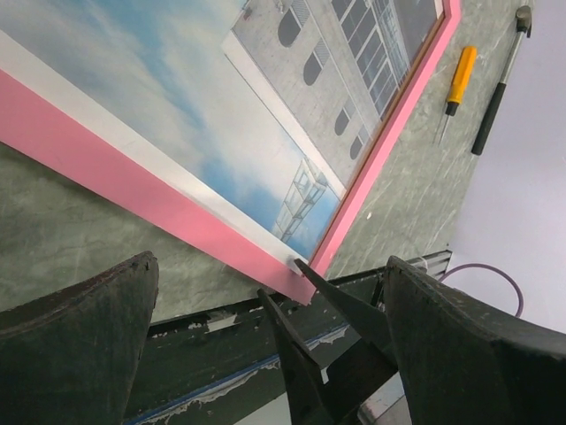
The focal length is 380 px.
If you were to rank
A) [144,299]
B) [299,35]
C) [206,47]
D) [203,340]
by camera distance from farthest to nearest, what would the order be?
[203,340], [299,35], [206,47], [144,299]

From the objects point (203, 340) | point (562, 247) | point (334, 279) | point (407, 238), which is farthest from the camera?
point (562, 247)

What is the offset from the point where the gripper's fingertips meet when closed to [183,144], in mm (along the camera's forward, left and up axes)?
(49, 46, 53)

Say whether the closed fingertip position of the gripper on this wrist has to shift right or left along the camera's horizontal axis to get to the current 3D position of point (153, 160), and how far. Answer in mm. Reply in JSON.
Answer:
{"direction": "left", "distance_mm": 59}

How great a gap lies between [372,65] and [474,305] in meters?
0.26

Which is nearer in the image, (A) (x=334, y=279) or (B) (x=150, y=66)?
(B) (x=150, y=66)

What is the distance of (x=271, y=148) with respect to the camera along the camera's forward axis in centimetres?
24.9

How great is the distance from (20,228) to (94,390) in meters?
0.10

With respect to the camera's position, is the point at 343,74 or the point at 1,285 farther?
the point at 343,74

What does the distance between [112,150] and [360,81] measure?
8.17 inches

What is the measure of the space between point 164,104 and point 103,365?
12.2cm

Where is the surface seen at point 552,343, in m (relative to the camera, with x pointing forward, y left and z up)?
(0.065, -0.047, -0.023)

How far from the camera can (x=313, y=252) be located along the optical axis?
33.2cm

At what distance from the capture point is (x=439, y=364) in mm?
93

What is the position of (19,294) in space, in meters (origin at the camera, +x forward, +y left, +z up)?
(0.169, 0.117, -0.036)

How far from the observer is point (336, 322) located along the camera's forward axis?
45.5 centimetres

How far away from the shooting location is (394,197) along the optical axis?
18.48 inches

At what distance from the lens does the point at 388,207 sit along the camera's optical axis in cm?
46.8

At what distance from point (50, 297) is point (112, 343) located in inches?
0.88

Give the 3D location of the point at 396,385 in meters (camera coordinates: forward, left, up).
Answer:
(0.200, -0.060, -0.091)

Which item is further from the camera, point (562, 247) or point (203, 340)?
point (562, 247)

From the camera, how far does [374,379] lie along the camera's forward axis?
0.666 ft

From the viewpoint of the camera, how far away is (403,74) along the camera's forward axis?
357 millimetres

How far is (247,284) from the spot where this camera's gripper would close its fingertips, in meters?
0.15

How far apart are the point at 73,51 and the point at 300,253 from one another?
21.7 centimetres

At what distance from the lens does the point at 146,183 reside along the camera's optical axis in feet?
0.62

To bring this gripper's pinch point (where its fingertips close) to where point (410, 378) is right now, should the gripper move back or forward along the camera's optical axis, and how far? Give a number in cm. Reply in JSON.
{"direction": "back", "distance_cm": 3.5}
